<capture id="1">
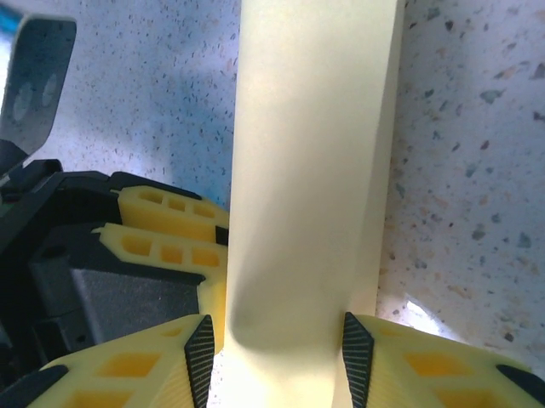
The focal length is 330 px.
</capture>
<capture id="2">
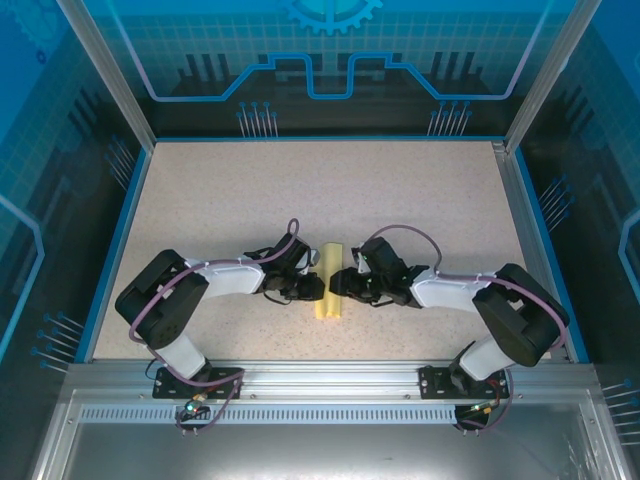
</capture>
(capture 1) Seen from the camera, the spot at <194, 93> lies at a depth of 17 cm.
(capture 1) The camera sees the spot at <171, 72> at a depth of 18 cm.
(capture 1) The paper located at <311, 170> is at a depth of 8 cm.
